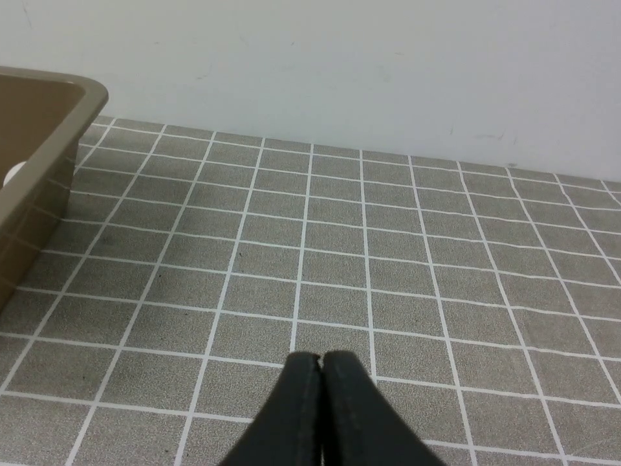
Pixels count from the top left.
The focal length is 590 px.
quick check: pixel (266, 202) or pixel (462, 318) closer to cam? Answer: pixel (462, 318)
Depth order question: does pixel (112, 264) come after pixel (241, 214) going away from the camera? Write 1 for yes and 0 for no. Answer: 0
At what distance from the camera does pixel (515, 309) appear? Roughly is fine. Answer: 41cm
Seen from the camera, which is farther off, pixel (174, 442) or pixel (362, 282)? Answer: pixel (362, 282)
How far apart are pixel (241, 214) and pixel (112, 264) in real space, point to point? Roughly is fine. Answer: 11cm
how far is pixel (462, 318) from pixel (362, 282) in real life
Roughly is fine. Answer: 7cm
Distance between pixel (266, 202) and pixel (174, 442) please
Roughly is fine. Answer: 24cm
